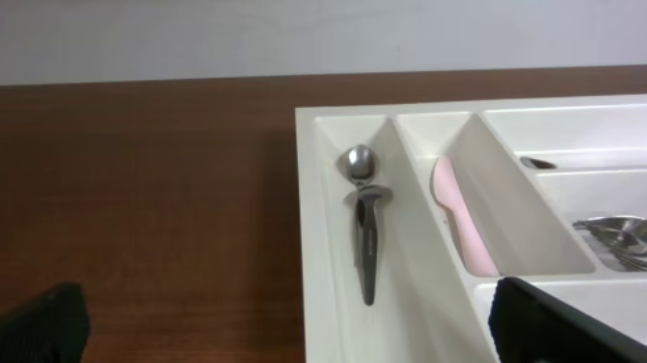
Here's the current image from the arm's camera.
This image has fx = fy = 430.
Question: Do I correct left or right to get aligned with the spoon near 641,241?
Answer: right

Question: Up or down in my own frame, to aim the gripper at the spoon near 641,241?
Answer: down

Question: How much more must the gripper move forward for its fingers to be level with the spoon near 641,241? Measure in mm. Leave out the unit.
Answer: 179

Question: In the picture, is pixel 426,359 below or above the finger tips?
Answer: below

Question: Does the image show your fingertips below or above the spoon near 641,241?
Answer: below

